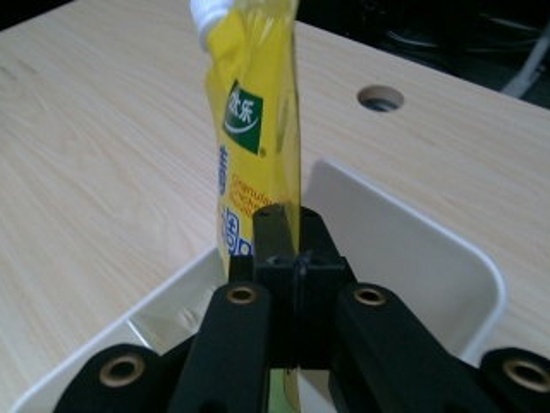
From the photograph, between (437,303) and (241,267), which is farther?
(437,303)

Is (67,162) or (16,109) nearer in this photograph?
(67,162)

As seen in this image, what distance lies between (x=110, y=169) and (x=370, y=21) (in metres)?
1.538

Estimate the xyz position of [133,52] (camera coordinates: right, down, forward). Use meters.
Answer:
(-0.195, -0.211, 0.497)

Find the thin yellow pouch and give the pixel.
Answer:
(255, 129)

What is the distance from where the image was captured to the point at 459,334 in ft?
0.657

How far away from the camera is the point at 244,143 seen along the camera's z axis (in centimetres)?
11.3

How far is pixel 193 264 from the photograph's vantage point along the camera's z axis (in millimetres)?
234

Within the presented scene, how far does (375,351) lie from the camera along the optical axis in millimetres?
58

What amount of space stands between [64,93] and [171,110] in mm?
152

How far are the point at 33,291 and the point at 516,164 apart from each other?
42.7 cm

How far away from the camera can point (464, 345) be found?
0.183 metres

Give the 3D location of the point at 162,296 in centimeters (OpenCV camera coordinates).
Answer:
(-7.0, 5.6, 22.6)

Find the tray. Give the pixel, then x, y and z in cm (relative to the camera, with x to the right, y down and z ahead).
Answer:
[432, 250], at (8.8, 2.5, 21.8)

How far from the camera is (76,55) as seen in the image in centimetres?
50.0

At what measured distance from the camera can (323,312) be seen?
77 millimetres

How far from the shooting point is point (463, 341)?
18.9 centimetres

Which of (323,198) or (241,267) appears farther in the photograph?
(323,198)

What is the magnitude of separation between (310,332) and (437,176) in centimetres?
30.5
